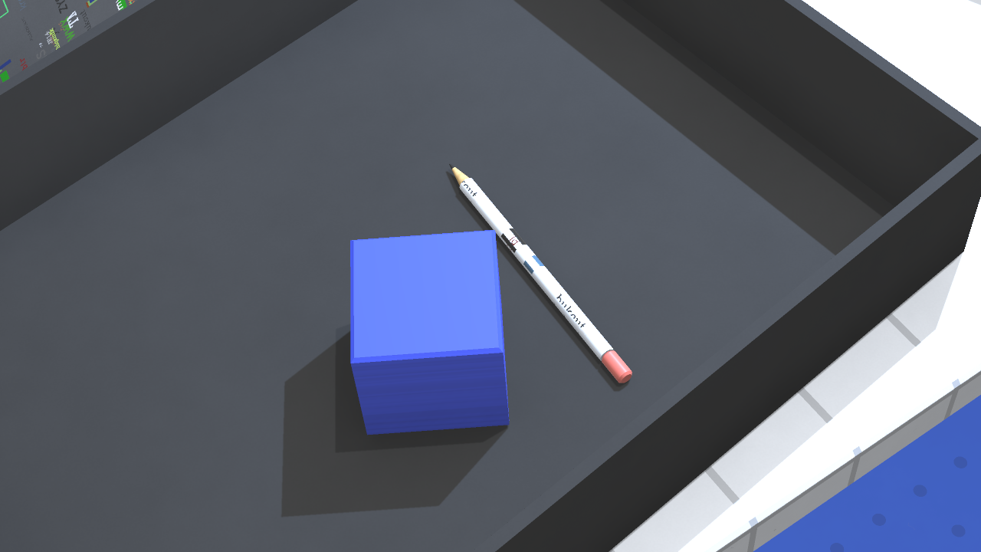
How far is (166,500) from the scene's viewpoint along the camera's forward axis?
660 millimetres

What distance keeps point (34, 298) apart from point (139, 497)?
0.371 feet

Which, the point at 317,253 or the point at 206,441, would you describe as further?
the point at 317,253

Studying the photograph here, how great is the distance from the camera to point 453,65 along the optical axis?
30.85 inches

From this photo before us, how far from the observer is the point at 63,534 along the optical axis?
0.65m

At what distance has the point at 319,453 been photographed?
0.67 m

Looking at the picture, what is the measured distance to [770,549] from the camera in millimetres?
1580

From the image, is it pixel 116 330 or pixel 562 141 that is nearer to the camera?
pixel 116 330

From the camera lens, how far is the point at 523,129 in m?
0.76

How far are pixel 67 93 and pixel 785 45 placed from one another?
0.31 metres

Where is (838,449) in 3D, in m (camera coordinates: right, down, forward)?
(0.138, 0.069, 0.661)

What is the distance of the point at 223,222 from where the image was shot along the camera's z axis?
73.8 cm

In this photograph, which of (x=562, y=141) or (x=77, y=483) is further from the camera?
(x=562, y=141)

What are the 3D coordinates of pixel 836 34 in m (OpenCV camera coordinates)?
(0.142, -0.100, 0.686)

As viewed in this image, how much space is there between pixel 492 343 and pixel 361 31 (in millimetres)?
233

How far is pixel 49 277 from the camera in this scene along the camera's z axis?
725 mm

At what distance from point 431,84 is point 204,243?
0.432ft
